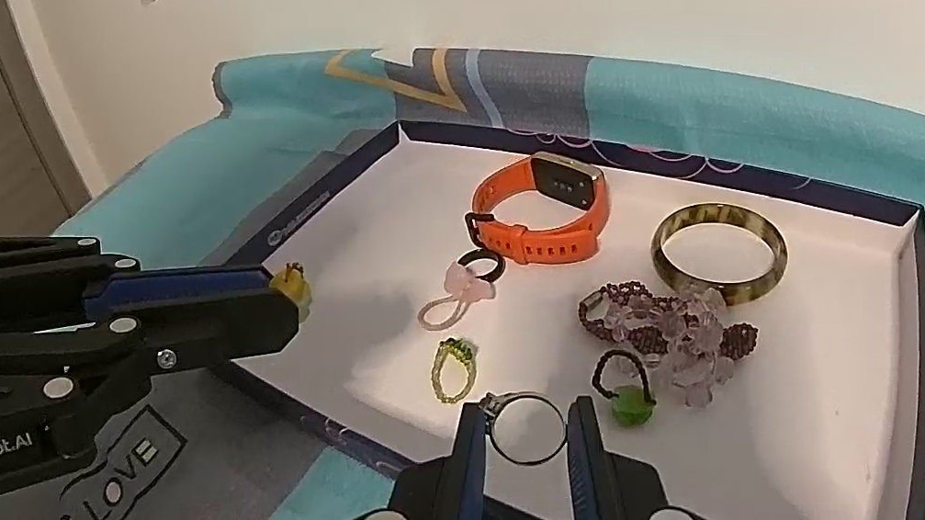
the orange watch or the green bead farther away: orange watch
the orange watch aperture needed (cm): 6.8
